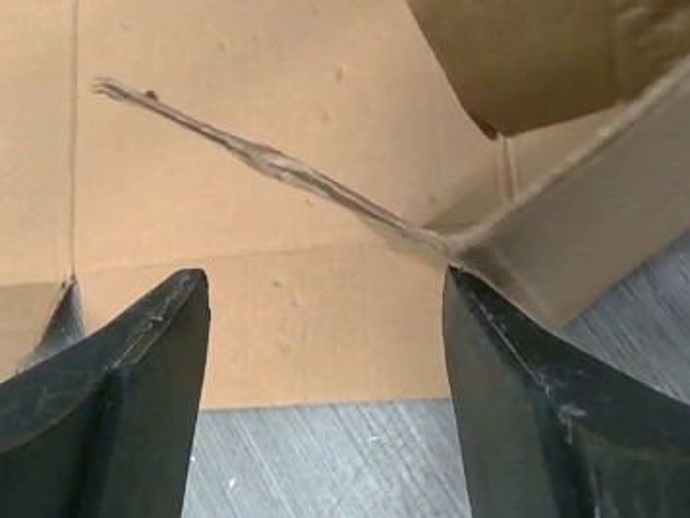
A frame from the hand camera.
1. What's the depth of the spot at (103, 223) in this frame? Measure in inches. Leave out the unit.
12.2
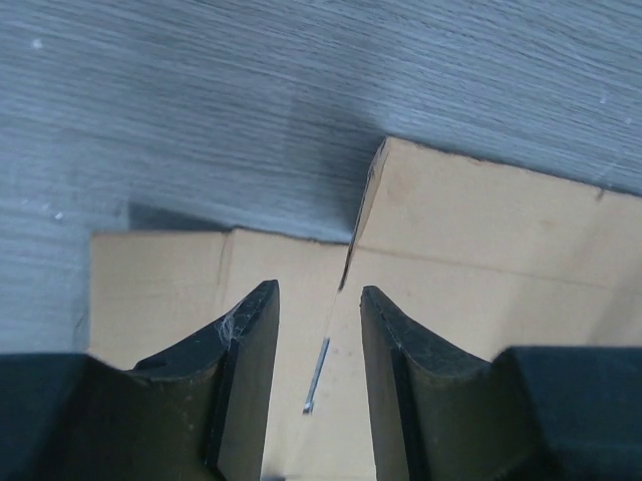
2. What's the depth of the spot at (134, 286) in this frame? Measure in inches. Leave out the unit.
7.9
